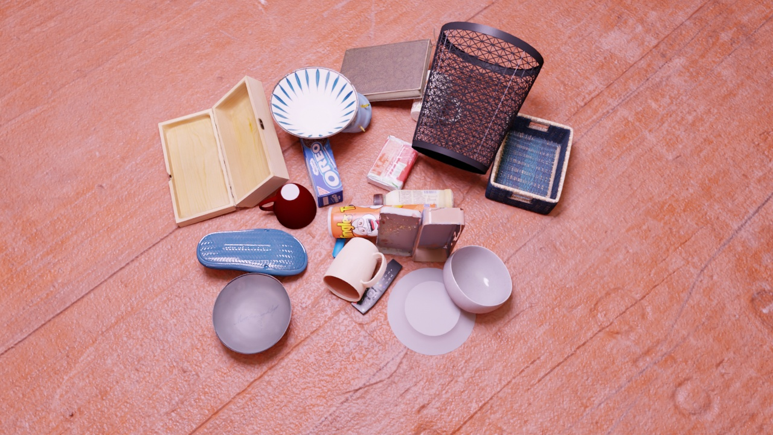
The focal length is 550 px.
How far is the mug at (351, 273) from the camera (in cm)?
106.2
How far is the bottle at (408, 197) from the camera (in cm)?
113.8
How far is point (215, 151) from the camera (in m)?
1.115
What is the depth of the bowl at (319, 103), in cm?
114.4
